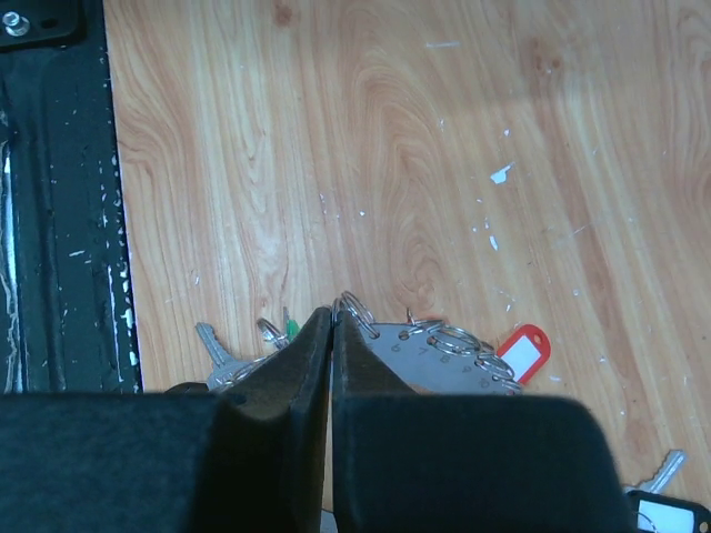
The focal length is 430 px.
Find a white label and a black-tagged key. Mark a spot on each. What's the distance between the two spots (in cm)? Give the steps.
White label: pixel (522, 355), depth ≈ 24.0 cm
Black-tagged key: pixel (660, 513), depth ≈ 22.2 cm
Gap across the image ≈ 10.2 cm
Depth gap = 24.0 - 22.2 = 1.8 cm
Total distance = √(gap across the image² + depth gap²) = √(10.2² + 1.8²) = 10.4 cm
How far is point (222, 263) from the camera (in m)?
0.251
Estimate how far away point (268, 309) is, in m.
0.246
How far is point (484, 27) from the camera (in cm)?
27.8
